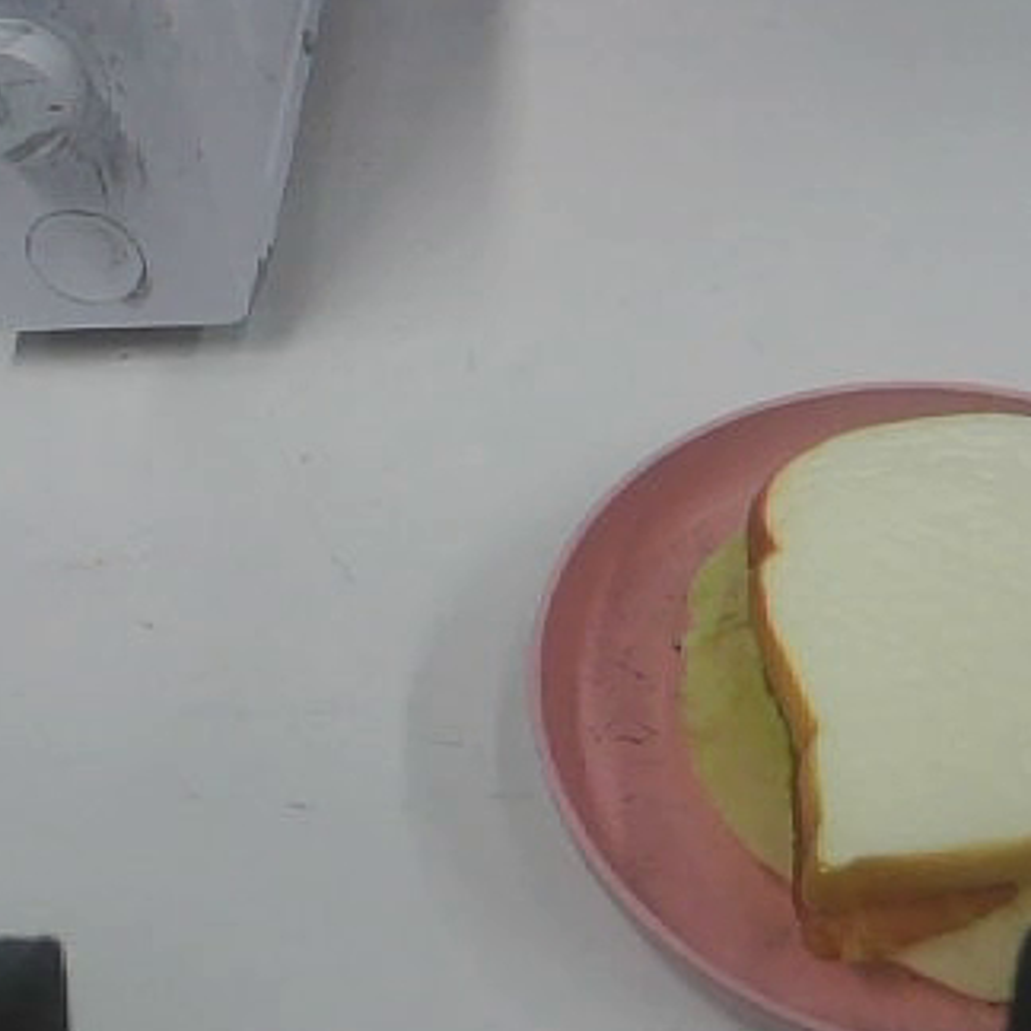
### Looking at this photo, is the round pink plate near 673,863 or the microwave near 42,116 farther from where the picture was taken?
The microwave lies farther out.

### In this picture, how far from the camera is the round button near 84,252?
Somewhere near 0.501 metres.

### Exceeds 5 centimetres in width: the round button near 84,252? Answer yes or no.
no

